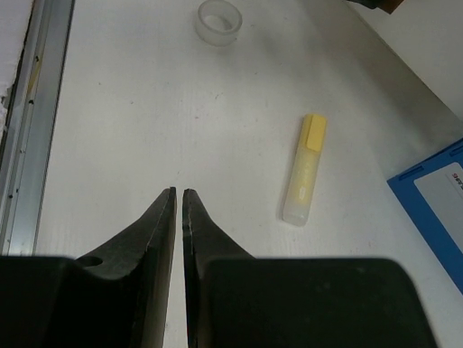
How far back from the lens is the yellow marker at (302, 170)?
The picture puts the yellow marker at (302, 170) at a depth of 13.2 inches.

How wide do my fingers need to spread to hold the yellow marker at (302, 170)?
The real-world width of the yellow marker at (302, 170) is close to 0.9 inches.

